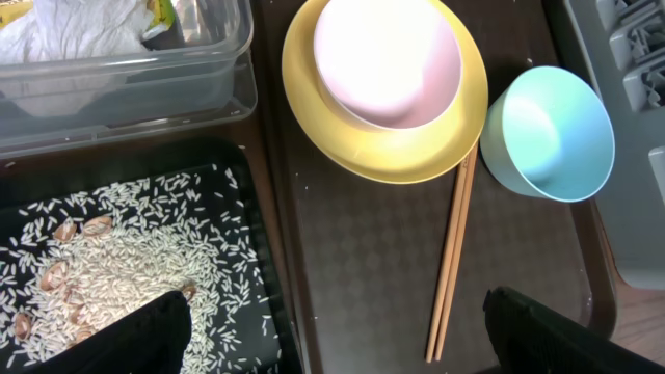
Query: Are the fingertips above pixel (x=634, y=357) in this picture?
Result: Yes.
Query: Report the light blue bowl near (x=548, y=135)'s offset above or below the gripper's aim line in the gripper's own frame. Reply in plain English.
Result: The TCP, moving up or down in gripper coordinates to center on the light blue bowl near (x=548, y=135), needs to go 2.8 cm down.
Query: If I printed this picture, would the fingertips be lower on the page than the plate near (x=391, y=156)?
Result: Yes.
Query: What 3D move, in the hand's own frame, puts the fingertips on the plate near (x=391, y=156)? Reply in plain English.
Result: The hand-frame displacement from the fingertips to the plate near (x=391, y=156) is 4.9 cm right, 3.2 cm down and 20.4 cm forward.
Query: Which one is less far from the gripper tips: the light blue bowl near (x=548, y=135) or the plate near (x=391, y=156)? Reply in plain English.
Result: Given the light blue bowl and the plate, the closer one to the gripper is the plate.
